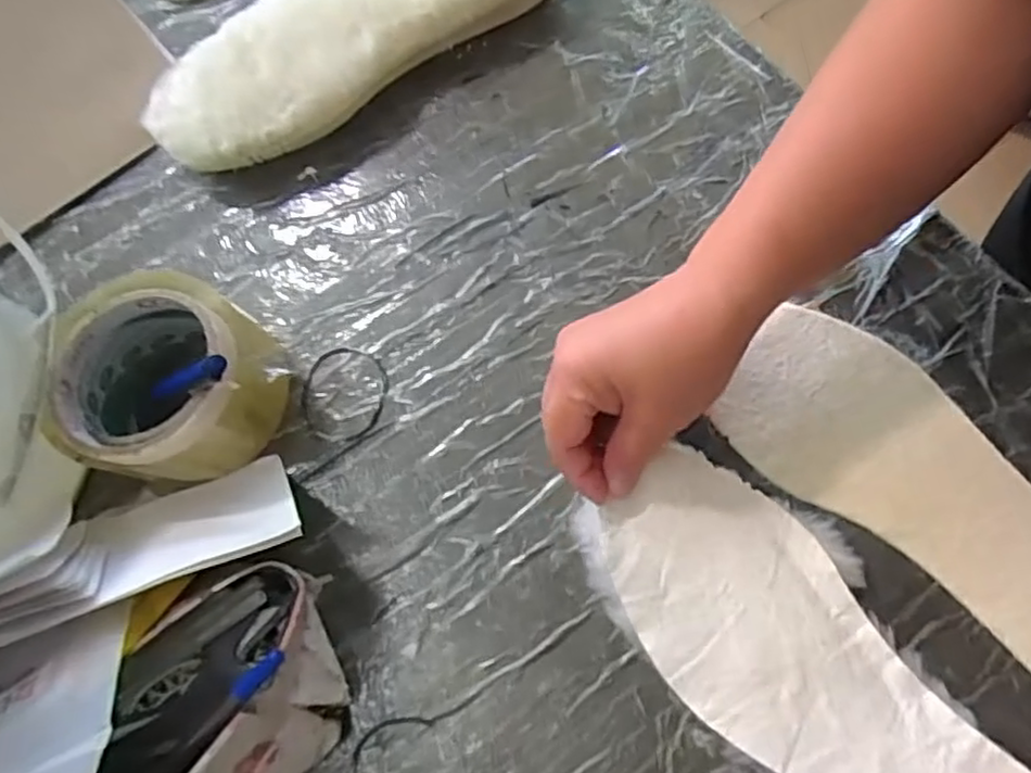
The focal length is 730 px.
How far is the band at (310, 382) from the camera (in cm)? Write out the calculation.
Endpoints: (344, 346), (344, 444)
True size ~ 5.6 cm
Apparent size = 444 - 346 = 98 px
Depth = focal length * true size / apparent size = 730 * 5.6 / 98 = 41.7 cm
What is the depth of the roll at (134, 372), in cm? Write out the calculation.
Endpoints: (50, 375), (292, 375)
True size ~ 12.8 cm
Apparent size = 292 - 50 = 242 px
Depth = focal length * true size / apparent size = 730 * 12.8 / 242 = 38.6 cm
